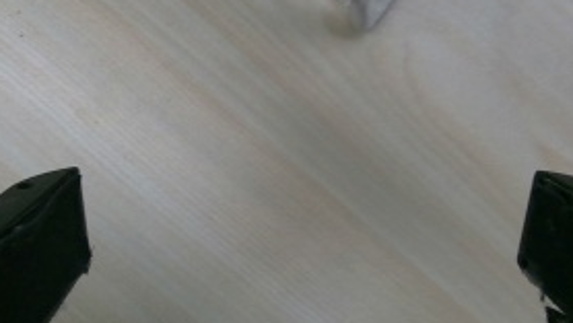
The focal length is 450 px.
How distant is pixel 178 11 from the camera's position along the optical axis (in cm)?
17.5

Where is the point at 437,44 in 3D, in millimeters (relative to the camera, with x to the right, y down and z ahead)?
(59, -46, 178)

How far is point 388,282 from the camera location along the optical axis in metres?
0.193

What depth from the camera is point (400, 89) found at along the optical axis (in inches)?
7.12

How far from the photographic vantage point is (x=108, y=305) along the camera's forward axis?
19.4 centimetres

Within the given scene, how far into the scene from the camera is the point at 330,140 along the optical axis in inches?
7.23

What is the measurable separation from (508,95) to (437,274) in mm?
78

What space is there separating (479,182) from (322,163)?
64 millimetres

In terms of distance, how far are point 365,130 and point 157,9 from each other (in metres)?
0.097

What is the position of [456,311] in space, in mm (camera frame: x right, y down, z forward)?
(72, 64, 195)

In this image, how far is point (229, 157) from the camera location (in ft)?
0.605

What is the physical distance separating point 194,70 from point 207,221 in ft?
0.206

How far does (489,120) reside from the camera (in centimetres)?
18.3

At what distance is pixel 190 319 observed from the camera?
0.640 feet

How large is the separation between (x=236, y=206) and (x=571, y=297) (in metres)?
0.127

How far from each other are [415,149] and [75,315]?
6.46 inches

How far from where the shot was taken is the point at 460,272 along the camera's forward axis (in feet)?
0.632

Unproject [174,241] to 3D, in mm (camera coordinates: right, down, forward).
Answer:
(-48, 34, 190)
